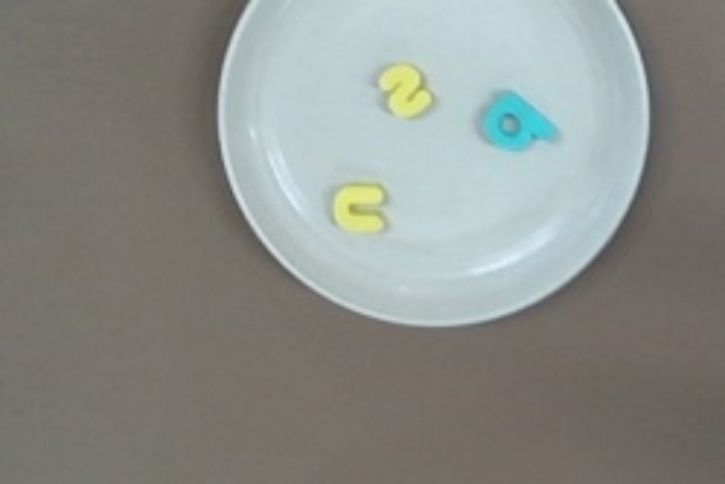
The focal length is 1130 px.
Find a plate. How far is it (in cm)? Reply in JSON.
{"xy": [435, 97], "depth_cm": 53.7}
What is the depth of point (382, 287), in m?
0.555
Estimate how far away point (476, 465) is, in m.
0.593
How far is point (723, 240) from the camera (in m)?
0.565
